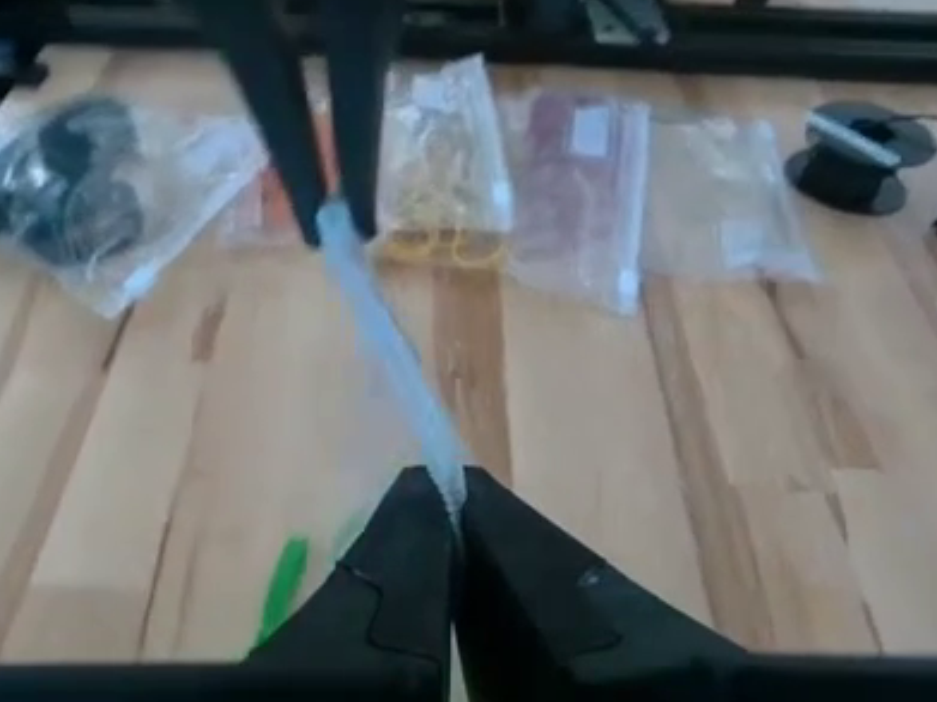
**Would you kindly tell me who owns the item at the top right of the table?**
Sorry, the photo can't show that.

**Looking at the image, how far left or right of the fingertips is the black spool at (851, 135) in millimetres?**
right: 258 mm

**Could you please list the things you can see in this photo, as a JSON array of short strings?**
["black gripper fingers", "pale blue flexible strip", "clear plastic bags", "black spool", "green object", "wooden tabletop"]

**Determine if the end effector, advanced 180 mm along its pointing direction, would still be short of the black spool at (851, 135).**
yes

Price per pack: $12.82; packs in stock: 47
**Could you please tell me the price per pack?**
The price per pack is $12.82.

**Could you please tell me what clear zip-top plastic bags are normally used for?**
They are normally used for storing small items and keeping them together.

